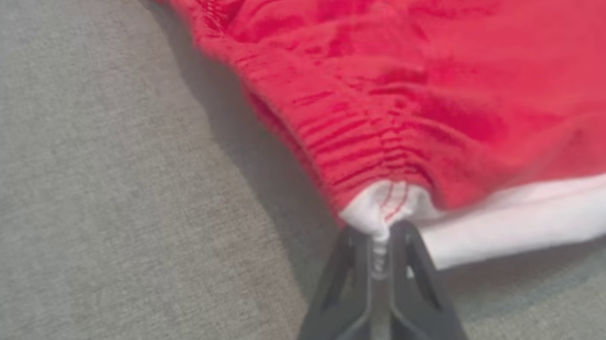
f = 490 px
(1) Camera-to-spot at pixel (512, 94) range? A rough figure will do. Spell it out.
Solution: One hundred seventy-seven millimetres.
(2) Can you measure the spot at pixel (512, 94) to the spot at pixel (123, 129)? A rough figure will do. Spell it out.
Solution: One hundred thirty-seven millimetres.
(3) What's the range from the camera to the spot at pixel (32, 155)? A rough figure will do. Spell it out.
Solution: One hundred sixty-six millimetres.
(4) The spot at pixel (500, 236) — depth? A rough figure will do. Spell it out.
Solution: One hundred twenty-six millimetres.
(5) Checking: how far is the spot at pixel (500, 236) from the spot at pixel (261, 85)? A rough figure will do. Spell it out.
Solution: Seventy-four millimetres.
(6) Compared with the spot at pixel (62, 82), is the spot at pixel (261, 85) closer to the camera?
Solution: Yes.
